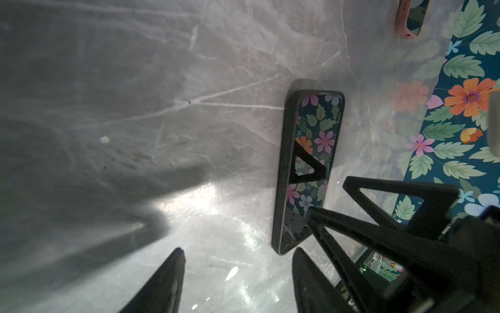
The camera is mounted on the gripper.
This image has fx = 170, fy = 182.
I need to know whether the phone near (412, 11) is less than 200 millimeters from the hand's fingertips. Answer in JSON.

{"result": false}

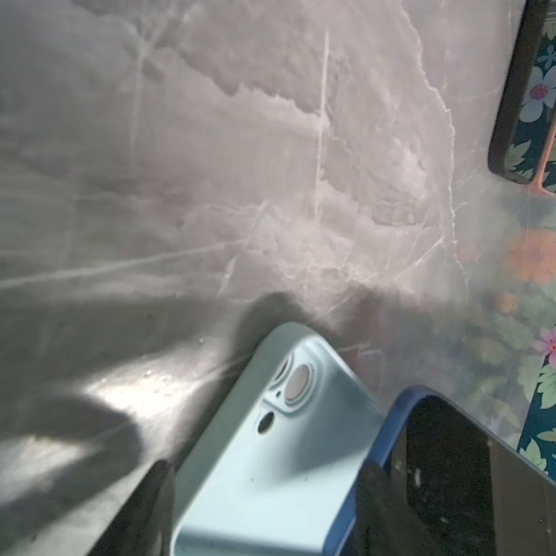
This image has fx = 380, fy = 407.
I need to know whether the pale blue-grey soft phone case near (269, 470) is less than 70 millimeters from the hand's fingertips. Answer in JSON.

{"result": true}

